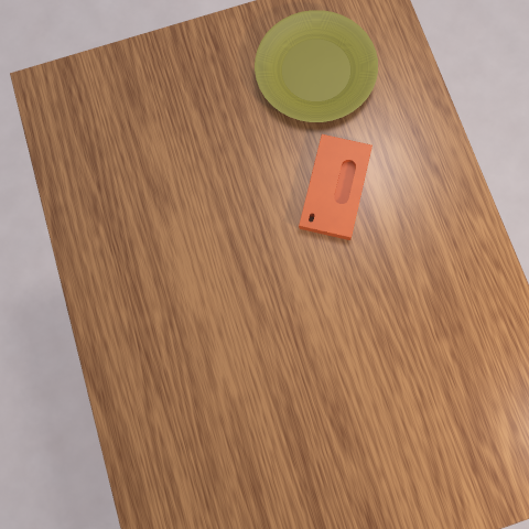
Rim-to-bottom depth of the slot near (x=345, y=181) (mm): 9
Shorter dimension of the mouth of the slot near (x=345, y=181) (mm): 19
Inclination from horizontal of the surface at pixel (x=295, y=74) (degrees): 0
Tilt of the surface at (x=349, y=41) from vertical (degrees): 69
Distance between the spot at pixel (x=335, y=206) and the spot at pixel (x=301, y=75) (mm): 197
